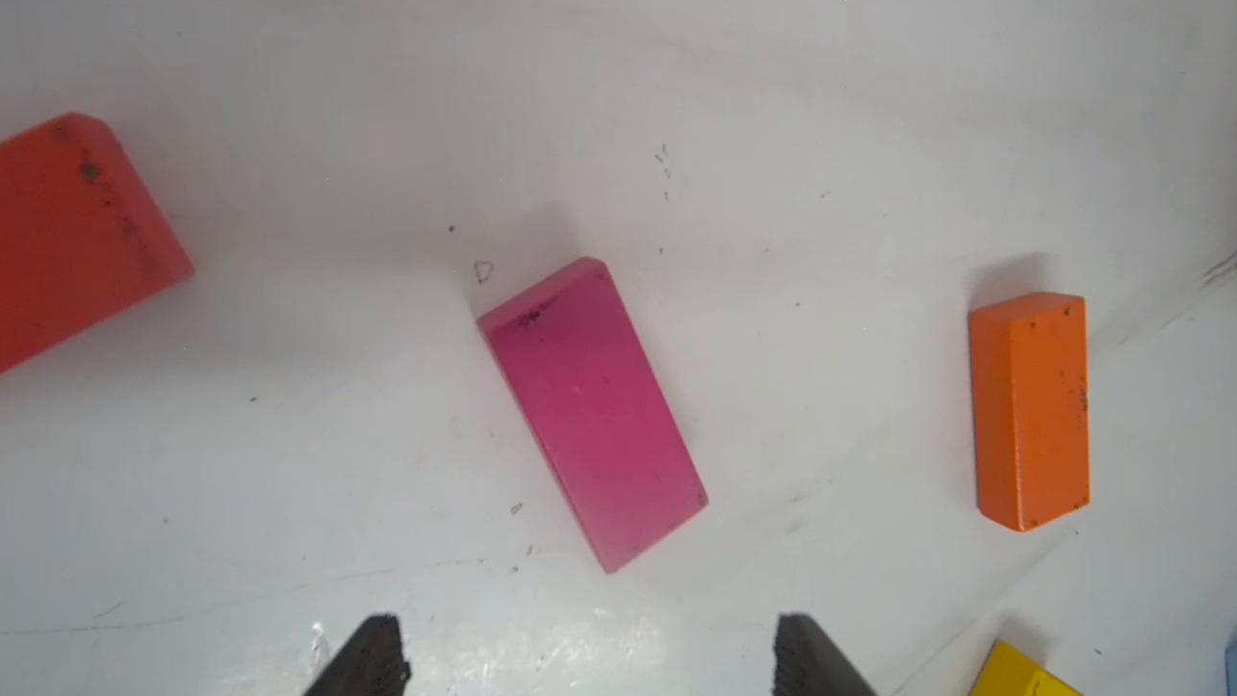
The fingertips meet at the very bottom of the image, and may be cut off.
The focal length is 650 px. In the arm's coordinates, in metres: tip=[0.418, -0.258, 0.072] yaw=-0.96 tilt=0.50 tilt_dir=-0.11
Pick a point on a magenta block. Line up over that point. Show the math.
Magenta block: pixel (591, 413)
Spot straight below the gripper: (507, 500)
Gap right in the picture ≈ 0.015 m
Gap up in the picture ≈ 0.021 m
Picture right, in the arm's axes = (cos(yaw), sin(yaw)) = (cos(-0.96), sin(-0.96)) = (0.574, -0.819)
Picture up, in the arm's axes = (-sin(yaw), cos(yaw)) = (0.819, 0.574)
Move = gap right × picture right + gap up × picture up = 0.015 × (0.574, -0.819) + 0.021 × (0.819, 0.574) = (0.026, 0.000) m
Goal = tip + move = (0.418, -0.258) + (0.026, 0.000) = (0.444, -0.258) m
Distance to move = √(0.026² + 0.000²) = 0.026 m
Lined up before moving (within 0.02 m)? 0.026 ≥ 0.02, so no
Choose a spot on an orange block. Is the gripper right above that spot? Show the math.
Orange block: pixel (1030, 413)
Spot straight below the gripper: (507, 500)
Gap right in the picture ≈ 0.146 m
Gap up in the picture ≈ 0.009 m
Picture right, in the arm's axes = (cos(yaw), sin(yaw)) = (cos(-0.96), sin(-0.96)) = (0.574, -0.819)
Picture up, in the arm's axes = (-sin(yaw), cos(yaw)) = (0.819, 0.574)
Move = gap right × picture right + gap up × picture up = 0.146 × (0.574, -0.819) + 0.009 × (0.819, 0.574) = (0.091, -0.114) m
Goal = tip + move = (0.418, -0.258) + (0.091, -0.114) = (0.509, -0.372) m
Distance to move = √(0.091² + (-0.114)²) = 0.146 m
Lined up (within 0.02 m)? 0.146 ≥ 0.02, so no
